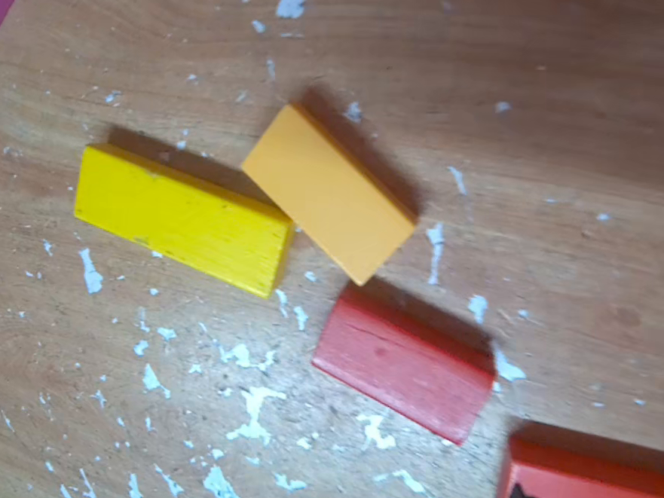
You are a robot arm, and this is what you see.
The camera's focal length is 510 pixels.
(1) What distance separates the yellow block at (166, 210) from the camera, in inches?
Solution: 7.9 inches.
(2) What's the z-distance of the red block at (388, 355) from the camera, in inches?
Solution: 7.2 inches.
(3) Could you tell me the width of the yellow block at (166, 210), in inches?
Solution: 1.3 inches.
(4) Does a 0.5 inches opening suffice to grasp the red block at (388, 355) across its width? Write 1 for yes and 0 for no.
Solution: 0
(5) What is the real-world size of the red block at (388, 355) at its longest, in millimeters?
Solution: 61 millimeters.
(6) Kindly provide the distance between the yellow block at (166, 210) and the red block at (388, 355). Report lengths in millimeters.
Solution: 100 millimeters.
